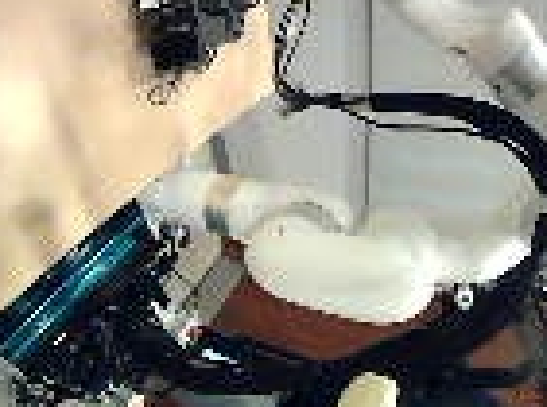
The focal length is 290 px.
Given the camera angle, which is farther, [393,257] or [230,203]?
[230,203]

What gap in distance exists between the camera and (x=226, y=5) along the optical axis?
28.6 cm

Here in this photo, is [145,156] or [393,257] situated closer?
[393,257]

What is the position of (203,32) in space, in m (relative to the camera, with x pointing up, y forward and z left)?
(0.173, 0.268, 0.077)

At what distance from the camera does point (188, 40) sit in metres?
0.264

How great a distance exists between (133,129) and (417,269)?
14.47 inches

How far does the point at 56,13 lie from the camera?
0.228 meters

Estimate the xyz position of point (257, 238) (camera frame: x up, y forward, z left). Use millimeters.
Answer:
(-35, 298, 15)

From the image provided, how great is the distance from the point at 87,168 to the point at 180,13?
219mm

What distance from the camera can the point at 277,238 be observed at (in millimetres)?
287

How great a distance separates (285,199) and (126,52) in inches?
10.72

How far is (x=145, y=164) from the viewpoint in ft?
1.315

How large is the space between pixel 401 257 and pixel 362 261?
3.4 centimetres

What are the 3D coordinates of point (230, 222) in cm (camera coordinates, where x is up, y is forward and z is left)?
(-2.6, 39.1, 5.5)

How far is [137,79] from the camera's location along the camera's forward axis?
343mm

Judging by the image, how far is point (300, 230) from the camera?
28.9cm

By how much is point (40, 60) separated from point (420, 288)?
43.4 cm

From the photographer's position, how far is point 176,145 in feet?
1.431

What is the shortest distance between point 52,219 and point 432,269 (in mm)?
406

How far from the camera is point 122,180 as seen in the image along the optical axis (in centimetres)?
38.0
